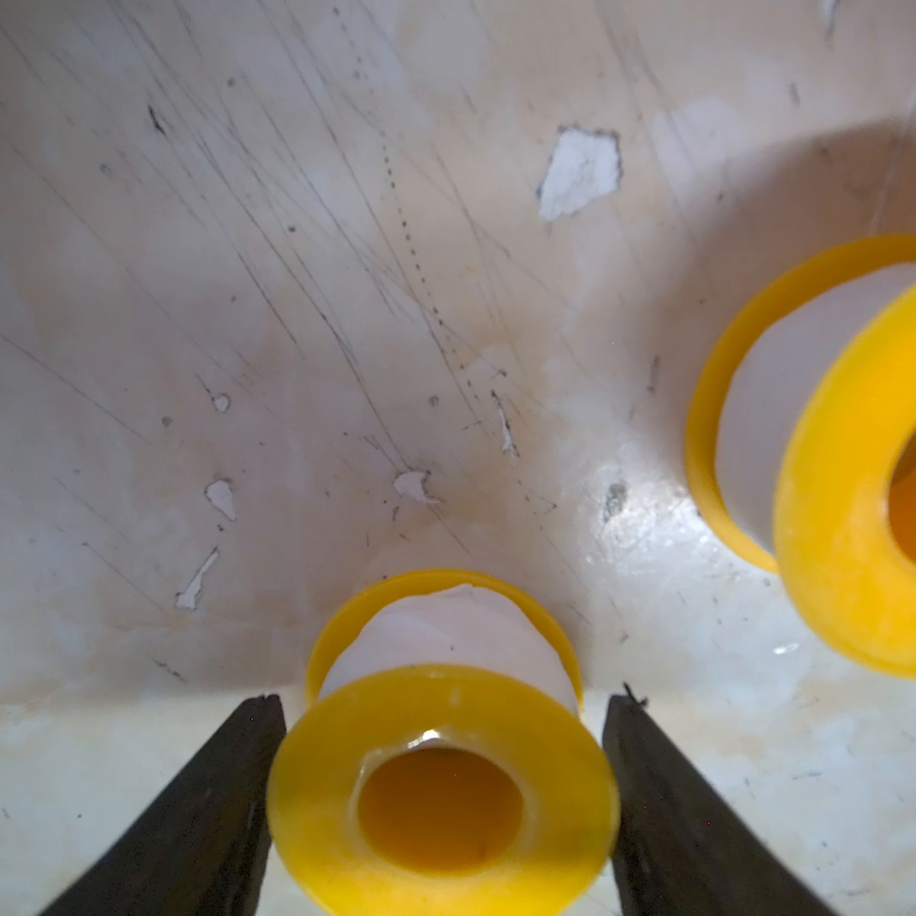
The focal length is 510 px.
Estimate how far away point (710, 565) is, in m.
0.095
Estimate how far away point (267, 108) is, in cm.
7.5
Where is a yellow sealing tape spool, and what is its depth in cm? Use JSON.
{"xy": [498, 828], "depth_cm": 8.5}
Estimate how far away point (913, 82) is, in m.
0.073
